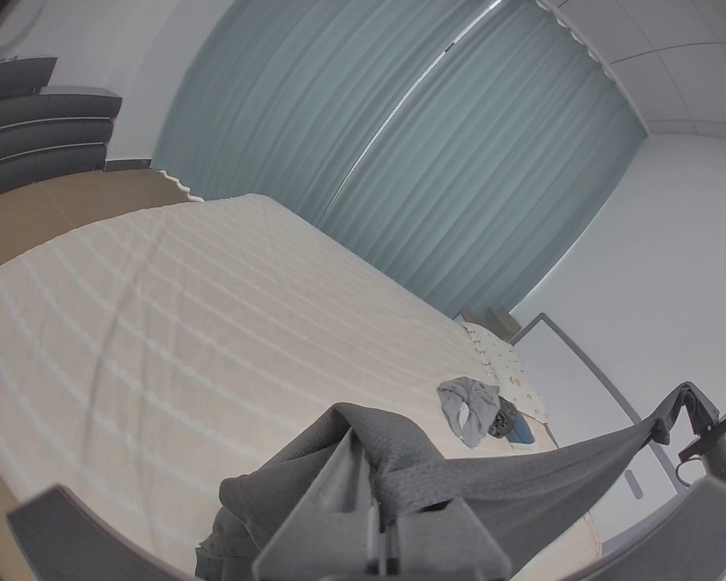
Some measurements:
Query: Depth reading at the point at (353,217)?
Result: 1.59 metres.
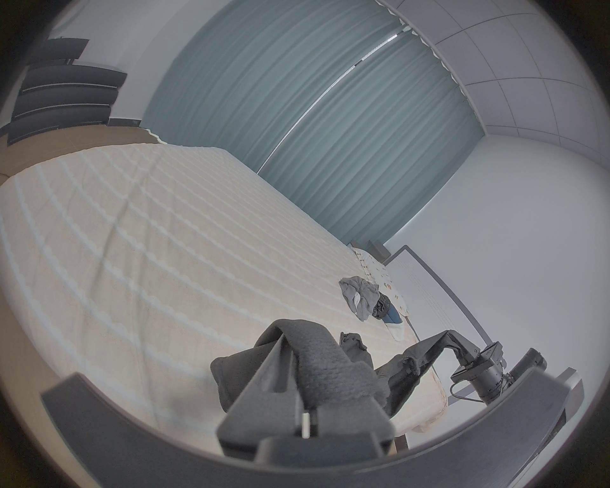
Query: Depth reading at the point at (299,137)?
Result: 1.40 metres.
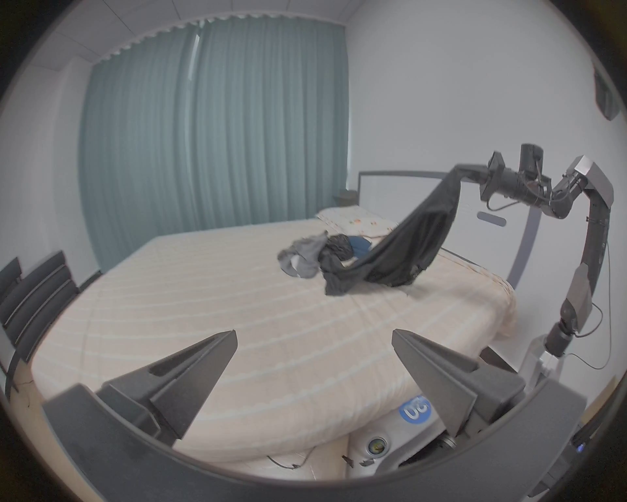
Query: Depth reading at the point at (191,239)?
Result: 1.11 metres.
